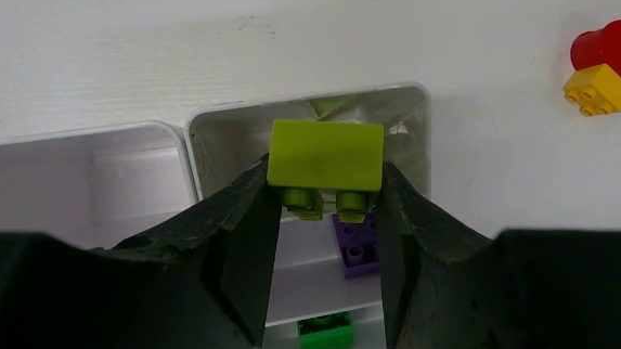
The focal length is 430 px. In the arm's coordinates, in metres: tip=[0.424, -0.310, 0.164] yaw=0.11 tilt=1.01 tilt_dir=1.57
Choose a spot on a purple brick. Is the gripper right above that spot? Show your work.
Purple brick: at (358, 238)
Going straight down, the gripper lands at: (327, 168)
Error right in the picture: about 0.032 m
Error up in the picture: about -0.041 m
Picture right, in the arm's axes = (cos(yaw), sin(yaw)) = (cos(0.11), sin(0.11)) = (0.994, 0.110)
Picture up, in the arm's axes = (-sin(yaw), cos(yaw)) = (-0.110, 0.994)
Move = error right * picture right + error up * picture up = 0.032 * (0.994, 0.110) + (-0.041) * (-0.110, 0.994) = (0.036, -0.037) m
New position = tip + move = (0.424, -0.310) + (0.036, -0.037) = (0.460, -0.347) m
Length of the move = sqrt(0.036^2 + (-0.037)^2) = 0.052 m
Lined up (within 0.02 m)? 0.052 >= 0.02, so no
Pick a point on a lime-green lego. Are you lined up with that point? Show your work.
Lime-green lego: at (314, 155)
Going straight down, the gripper lands at: (327, 168)
Error right in the picture: about -0.008 m
Error up in the picture: about 0.003 m
Picture right, in the arm's axes = (cos(yaw), sin(yaw)) = (cos(0.11), sin(0.11)) = (0.994, 0.110)
Picture up, in the arm's axes = (-sin(yaw), cos(yaw)) = (-0.110, 0.994)
Move = error right * picture right + error up * picture up = -0.008 * (0.994, 0.110) + 0.003 * (-0.110, 0.994) = (-0.008, 0.002) m
New position = tip + move = (0.424, -0.310) + (-0.008, 0.002) = (0.416, -0.308) m
Length of the move = sqrt((-0.008)^2 + 0.002^2) = 0.008 m
Lined up (within 0.02 m)? 0.008 < 0.02, so yes
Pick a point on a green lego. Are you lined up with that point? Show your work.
Green lego: at (324, 334)
Going straight down, the gripper lands at: (327, 168)
Error right in the picture: about 0.013 m
Error up in the picture: about -0.094 m
Picture right, in the arm's axes = (cos(yaw), sin(yaw)) = (cos(0.11), sin(0.11)) = (0.994, 0.110)
Picture up, in the arm's axes = (-sin(yaw), cos(yaw)) = (-0.110, 0.994)
Move = error right * picture right + error up * picture up = 0.013 * (0.994, 0.110) + (-0.094) * (-0.110, 0.994) = (0.023, -0.092) m
New position = tip + move = (0.424, -0.310) + (0.023, -0.092) = (0.447, -0.402) m
Length of the move = sqrt(0.023^2 + (-0.092)^2) = 0.095 m
Lined up (within 0.02 m)? 0.095 >= 0.02, so no
